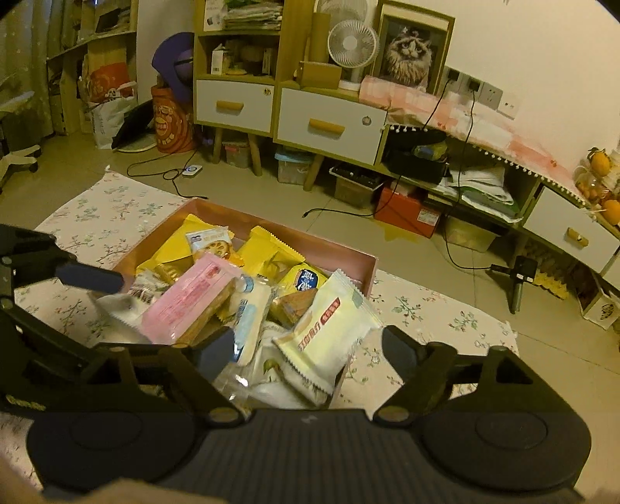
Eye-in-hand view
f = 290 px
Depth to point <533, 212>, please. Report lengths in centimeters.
73.3 cm
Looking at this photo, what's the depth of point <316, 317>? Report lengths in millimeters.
231 mm
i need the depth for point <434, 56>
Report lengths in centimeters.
79.0 cm
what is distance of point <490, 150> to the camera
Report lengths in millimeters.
720 mm
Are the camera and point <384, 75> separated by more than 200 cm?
no
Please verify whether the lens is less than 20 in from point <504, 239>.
no
